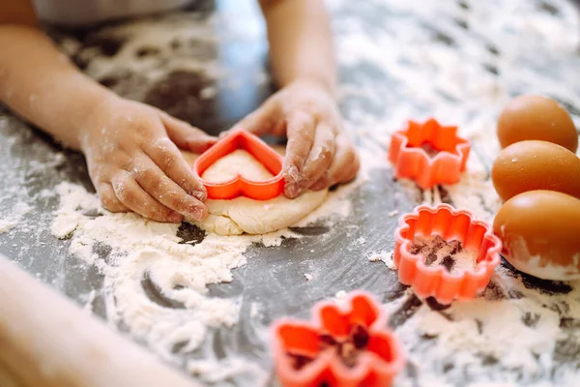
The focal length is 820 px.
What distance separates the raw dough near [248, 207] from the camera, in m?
around 0.495 m
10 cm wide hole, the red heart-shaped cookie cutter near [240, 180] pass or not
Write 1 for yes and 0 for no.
1
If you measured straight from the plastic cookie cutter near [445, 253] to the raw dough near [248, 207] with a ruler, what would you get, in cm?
around 12.0 cm
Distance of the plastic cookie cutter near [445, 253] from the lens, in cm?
around 48.5 cm
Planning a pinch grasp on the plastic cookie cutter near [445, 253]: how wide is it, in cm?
around 6.1 cm
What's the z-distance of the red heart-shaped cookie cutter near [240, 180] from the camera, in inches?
around 19.4 in
